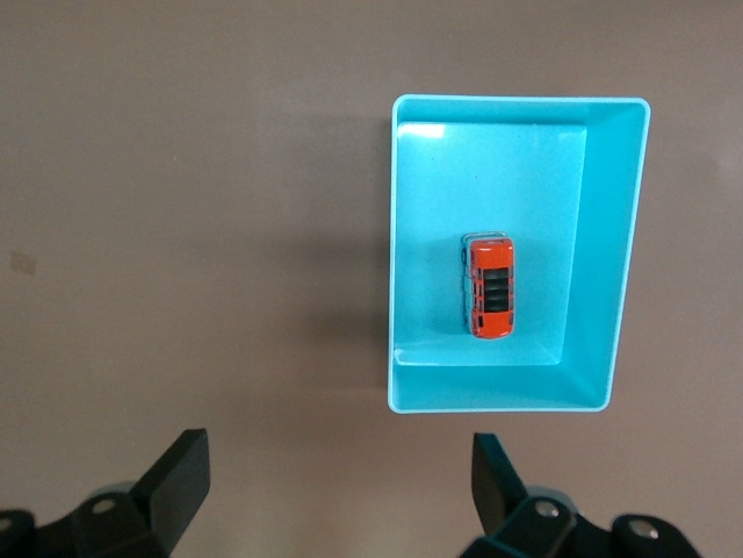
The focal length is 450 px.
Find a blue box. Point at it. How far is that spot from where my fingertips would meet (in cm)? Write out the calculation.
Where the fingertips would meet: pixel (344, 444), depth ~ 16.4 cm
Blue box: pixel (542, 171), depth ~ 52.3 cm
Ahead = object depth - fingertip depth = 52.3 - 16.4 = 35.9 cm
Right of the fingertips ~ 20.7 cm
Down from the fingertips ~ -18.7 cm
Straight-line distance = sqrt(ahead**2 + right**2 + down**2) = sqrt(35.9**2 + 20.7**2 + (-18.7)**2) = 45.5 cm
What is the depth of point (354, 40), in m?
0.489
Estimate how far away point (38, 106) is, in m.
0.497
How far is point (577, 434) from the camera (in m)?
0.601
